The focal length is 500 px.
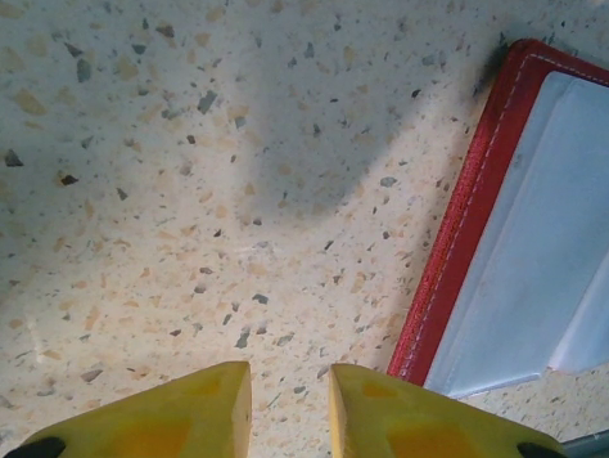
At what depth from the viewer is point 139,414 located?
71 millimetres

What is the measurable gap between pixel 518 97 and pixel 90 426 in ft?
0.345

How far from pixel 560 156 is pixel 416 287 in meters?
0.050

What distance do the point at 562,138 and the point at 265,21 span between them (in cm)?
8.4

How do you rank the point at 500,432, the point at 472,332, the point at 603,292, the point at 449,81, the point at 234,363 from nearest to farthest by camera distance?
1. the point at 500,432
2. the point at 234,363
3. the point at 449,81
4. the point at 472,332
5. the point at 603,292

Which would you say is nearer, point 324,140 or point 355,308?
point 324,140

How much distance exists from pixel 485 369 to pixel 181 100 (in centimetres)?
12.5

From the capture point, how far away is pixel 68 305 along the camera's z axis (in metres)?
0.087

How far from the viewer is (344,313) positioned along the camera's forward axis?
0.126 metres

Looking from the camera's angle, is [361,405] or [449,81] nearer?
[361,405]

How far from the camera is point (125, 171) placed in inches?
3.20

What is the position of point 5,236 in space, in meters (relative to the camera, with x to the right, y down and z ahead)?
(-0.047, 0.001, 0.076)

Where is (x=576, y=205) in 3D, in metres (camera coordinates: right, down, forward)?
(0.076, -0.007, 0.143)

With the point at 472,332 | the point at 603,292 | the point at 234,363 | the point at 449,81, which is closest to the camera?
the point at 234,363

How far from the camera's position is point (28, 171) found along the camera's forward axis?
2.89 inches

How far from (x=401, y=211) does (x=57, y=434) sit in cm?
8.4

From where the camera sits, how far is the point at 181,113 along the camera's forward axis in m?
0.082

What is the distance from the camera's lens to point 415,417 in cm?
7.1

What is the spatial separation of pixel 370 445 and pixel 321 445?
0.089 meters

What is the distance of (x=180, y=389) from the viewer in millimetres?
78

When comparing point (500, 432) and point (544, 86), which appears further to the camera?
point (544, 86)

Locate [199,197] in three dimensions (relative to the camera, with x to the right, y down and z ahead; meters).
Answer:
(-0.019, -0.006, 0.090)

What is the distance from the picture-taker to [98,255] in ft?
0.280
